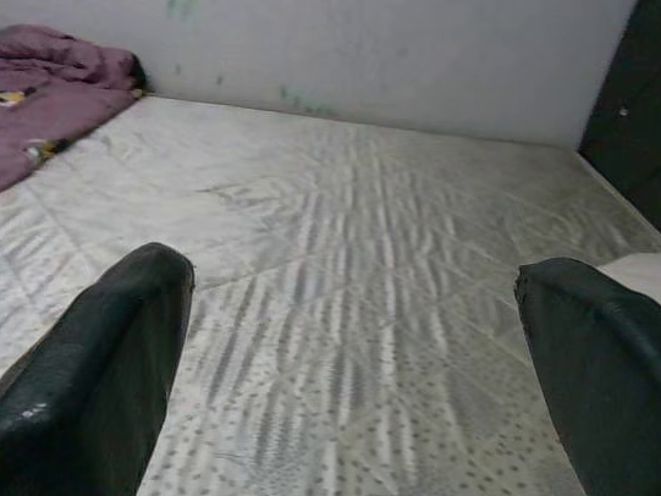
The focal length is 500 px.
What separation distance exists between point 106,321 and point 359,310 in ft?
2.182

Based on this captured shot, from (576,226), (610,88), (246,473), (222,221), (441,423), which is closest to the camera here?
(246,473)

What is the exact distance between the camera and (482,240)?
37.26 inches

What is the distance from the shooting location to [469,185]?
3.793ft

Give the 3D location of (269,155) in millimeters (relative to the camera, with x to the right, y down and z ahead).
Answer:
(-144, -217, 1168)

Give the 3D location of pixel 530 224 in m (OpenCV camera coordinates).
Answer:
(0.409, -0.049, 1.025)

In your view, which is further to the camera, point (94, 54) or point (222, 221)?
point (94, 54)

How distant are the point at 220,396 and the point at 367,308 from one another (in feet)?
0.844

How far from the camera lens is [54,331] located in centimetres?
6.4

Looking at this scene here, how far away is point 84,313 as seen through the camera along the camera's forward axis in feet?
0.220

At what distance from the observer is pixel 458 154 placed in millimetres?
1316

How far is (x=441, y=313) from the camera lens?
2.442 ft

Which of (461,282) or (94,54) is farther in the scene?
(94,54)

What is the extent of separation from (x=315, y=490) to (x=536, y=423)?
0.922 feet

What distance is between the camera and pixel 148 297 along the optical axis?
0.075m

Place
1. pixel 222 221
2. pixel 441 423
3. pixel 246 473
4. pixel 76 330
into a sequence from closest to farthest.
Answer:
pixel 76 330
pixel 246 473
pixel 441 423
pixel 222 221

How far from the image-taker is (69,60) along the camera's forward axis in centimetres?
134.3

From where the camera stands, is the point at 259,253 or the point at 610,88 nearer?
the point at 259,253

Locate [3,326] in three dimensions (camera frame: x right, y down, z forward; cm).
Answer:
(-41.4, 10.0, 61.7)

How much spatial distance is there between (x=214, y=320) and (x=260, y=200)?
14.00 inches

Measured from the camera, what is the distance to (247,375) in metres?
0.594

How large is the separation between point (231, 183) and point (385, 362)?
54.4cm

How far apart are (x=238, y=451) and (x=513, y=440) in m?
0.307
